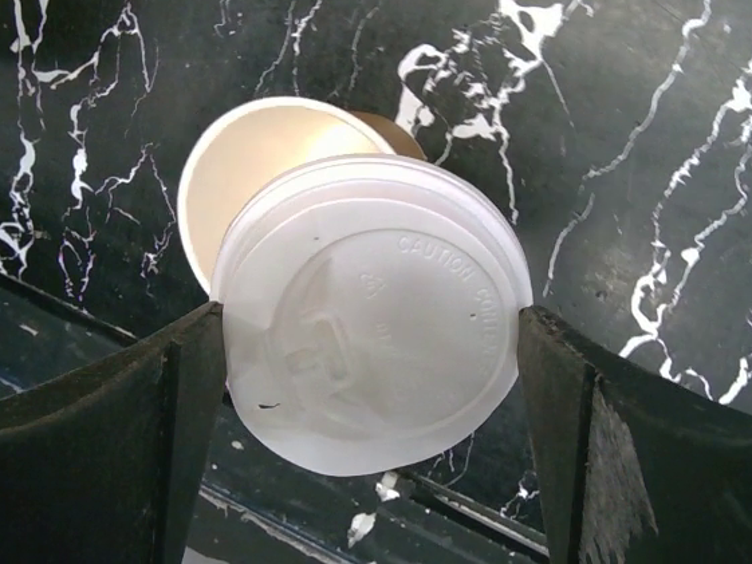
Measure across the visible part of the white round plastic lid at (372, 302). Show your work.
Actual size ≈ 8.4 cm
Edge pixels: (344, 157), (405, 463)
Size in pixels = sqrt((405 - 344)^2 + (463 - 157)^2) = 312 px
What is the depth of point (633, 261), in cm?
26.7
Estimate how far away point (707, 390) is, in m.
0.277
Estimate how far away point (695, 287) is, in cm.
26.5
